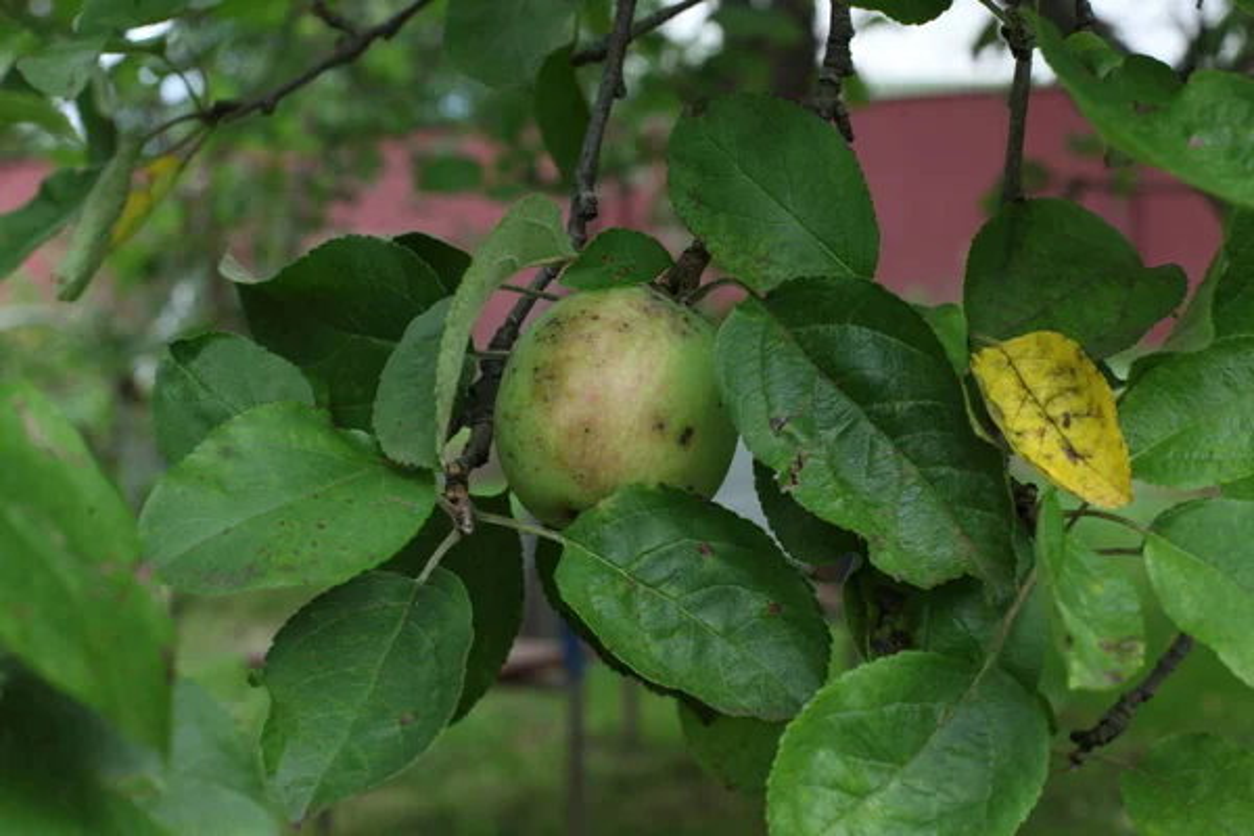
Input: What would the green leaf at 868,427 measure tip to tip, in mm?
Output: About 96 mm
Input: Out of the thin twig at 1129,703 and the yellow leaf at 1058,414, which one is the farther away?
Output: The thin twig
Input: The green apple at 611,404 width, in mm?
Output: About 64 mm
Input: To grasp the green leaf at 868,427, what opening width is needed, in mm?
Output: About 52 mm
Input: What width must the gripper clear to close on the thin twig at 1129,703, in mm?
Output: About 6 mm
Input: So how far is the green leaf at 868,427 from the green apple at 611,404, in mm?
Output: About 71 mm
